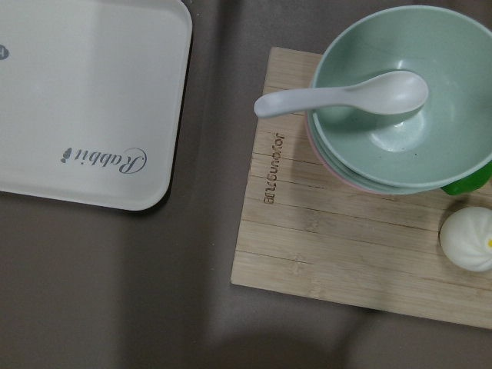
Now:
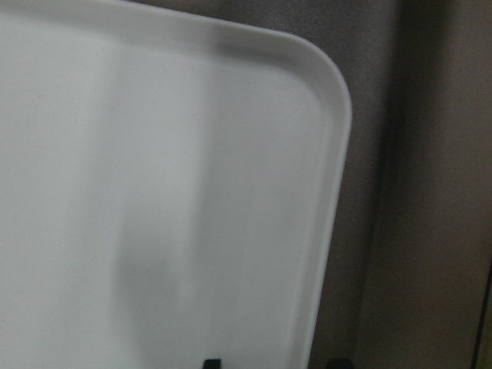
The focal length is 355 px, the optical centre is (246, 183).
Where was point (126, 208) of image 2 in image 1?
[110, 73]
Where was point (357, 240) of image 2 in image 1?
[208, 78]
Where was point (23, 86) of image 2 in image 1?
[61, 24]
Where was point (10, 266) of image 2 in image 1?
[64, 102]
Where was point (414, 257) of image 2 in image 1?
[232, 83]
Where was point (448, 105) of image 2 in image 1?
[245, 17]
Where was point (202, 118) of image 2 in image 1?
[139, 32]
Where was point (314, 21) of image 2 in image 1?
out of view
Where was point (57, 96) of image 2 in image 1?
[76, 28]
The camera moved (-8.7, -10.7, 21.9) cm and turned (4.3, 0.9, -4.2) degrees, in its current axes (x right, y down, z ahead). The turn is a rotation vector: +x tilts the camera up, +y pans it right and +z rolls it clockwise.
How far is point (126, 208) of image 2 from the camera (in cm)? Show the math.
In image 1: (110, 73)
Lens distortion: small
With the camera's turn undone = (110, 73) rotated by (-4.3, -0.9, 4.2) degrees = (114, 91)
Shift in y = 91 - 208 = -117 px
Pixels from centre = 91 - 183 = -92 px
Depth = (focal length × move down - pixels from centre × move ahead) / shift = (355 × (-10.7) - (-92) × 21.9) / (-117) = (-3798.5 - (-2014.8)) / (-117) = -1783.7 / (-117) = 15.2 cm
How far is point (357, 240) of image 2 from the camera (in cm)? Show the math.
In image 1: (208, 78)
Lens distortion: small
With the camera's turn undone = (208, 78) rotated by (-4.3, -0.9, 4.2) degrees = (210, 104)
Shift in x = 210 - 357 = -147 px
Pixels from centre = 210 - 246 = -36 px
Depth = (focal length × move right - pixels from centre × move ahead) / shift = (355 × (-8.7) - (-36) × 21.9) / (-147) = (-3088.5 - (-788.4)) / (-147) = -2300.1 / (-147) = 15.6 cm
